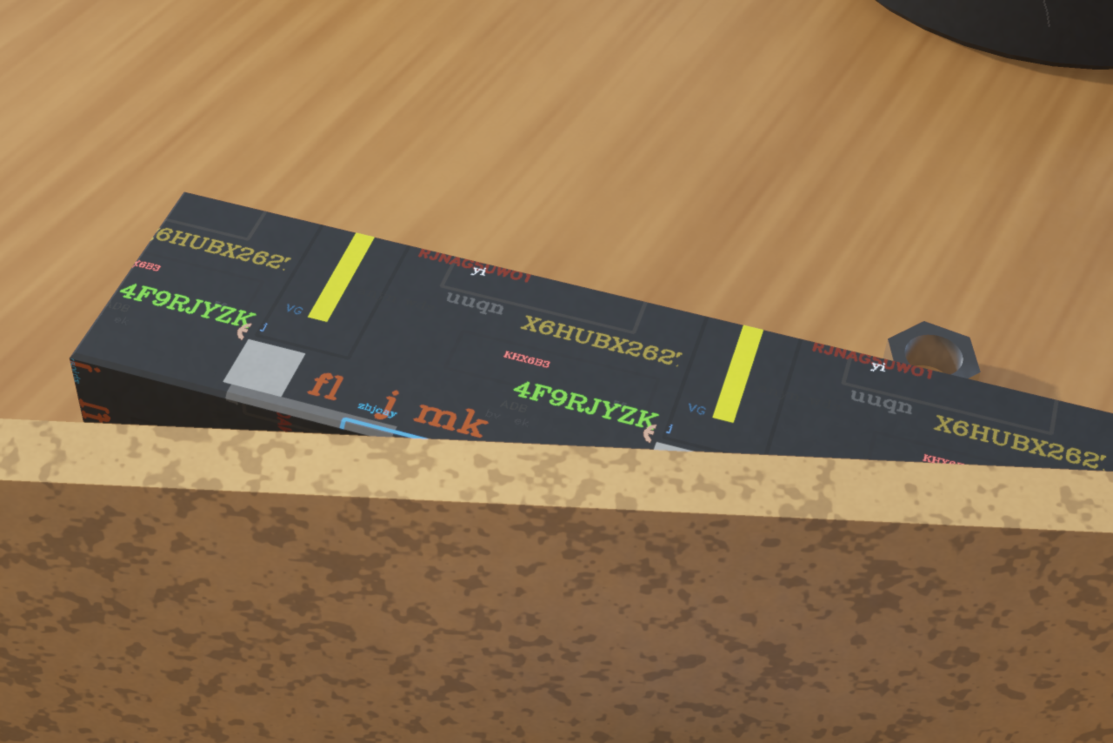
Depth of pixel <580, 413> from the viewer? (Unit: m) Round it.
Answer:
About 0.29 metres.
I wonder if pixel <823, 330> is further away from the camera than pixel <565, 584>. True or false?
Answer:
True.
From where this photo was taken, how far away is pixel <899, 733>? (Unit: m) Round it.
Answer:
About 0.27 metres.
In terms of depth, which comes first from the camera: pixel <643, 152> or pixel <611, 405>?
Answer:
Pixel <611, 405>.
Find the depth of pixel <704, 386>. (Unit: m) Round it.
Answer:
About 0.30 metres.
